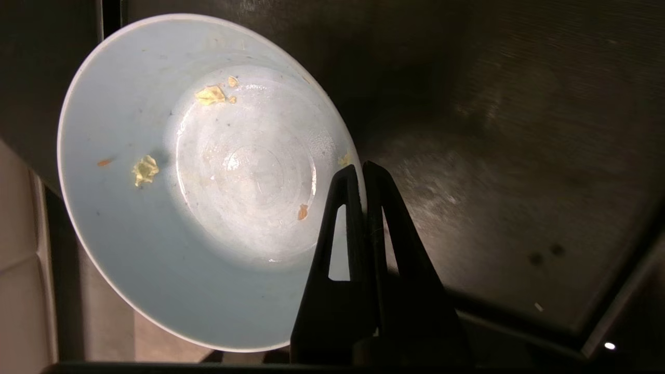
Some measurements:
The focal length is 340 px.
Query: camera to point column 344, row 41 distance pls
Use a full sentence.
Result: Looking through the camera, point column 344, row 41 is about 7.9 inches away.
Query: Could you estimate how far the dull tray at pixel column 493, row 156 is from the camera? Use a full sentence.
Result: Judging by eye, the dull tray at pixel column 493, row 156 is 7.8 inches from the camera.
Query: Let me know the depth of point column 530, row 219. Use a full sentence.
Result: From the viewpoint of this photo, point column 530, row 219 is 8.0 inches away.
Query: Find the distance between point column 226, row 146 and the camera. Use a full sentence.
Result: Point column 226, row 146 appears at a camera distance of 6.8 inches.
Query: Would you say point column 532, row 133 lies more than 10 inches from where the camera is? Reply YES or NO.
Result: NO.
